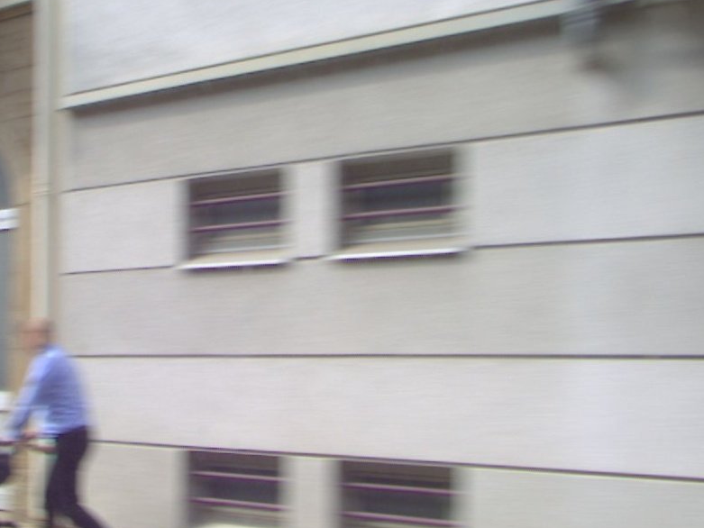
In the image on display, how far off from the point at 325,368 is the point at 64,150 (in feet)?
9.92

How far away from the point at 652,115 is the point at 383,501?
9.57ft

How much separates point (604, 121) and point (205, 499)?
12.5ft

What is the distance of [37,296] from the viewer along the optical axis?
742cm

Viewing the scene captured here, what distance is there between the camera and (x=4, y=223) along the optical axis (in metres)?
7.90

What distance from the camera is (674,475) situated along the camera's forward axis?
561 cm

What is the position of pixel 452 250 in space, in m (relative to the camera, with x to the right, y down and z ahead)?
(0.65, -0.08, 6.26)

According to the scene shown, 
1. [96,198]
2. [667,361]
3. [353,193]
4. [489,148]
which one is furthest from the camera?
[96,198]

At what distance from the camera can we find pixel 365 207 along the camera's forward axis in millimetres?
6585

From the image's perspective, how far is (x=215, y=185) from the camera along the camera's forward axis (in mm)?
7058

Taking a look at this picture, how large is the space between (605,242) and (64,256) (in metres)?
4.25

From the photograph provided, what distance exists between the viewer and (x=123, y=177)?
7.18m

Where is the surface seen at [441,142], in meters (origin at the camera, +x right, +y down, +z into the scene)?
(0.56, -0.77, 6.26)

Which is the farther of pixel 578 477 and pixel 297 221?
pixel 297 221

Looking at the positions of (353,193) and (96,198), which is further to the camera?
(96,198)

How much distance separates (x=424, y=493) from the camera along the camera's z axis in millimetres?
6132

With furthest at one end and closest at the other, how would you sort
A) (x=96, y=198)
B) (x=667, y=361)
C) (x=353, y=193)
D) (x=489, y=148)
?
(x=96, y=198), (x=353, y=193), (x=489, y=148), (x=667, y=361)

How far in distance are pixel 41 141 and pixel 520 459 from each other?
4.62 m

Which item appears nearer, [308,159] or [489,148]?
[489,148]

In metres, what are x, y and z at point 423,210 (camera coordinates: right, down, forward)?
(0.47, -0.35, 6.44)

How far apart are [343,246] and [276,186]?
2.43ft

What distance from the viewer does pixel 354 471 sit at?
642cm

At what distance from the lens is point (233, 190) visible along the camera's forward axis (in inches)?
276
